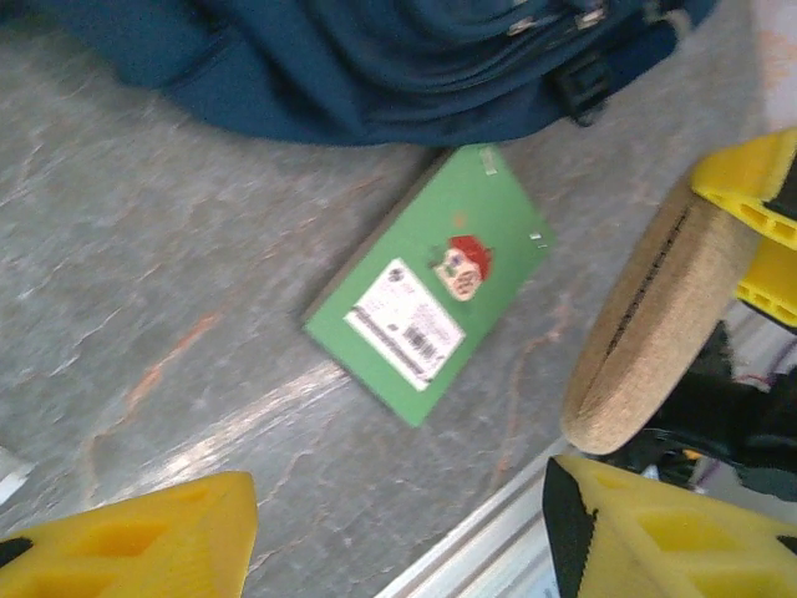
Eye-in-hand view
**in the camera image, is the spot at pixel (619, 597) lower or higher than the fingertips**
Lower.

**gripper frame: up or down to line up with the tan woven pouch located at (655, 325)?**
down

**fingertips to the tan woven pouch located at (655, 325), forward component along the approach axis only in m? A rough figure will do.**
0.12

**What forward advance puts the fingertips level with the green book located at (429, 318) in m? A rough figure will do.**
0.17

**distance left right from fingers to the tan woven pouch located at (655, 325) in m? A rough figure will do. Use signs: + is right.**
0.11

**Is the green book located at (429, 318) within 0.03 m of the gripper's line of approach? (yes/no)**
No.

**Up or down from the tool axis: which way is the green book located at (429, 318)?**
down

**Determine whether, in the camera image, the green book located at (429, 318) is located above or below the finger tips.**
Above.

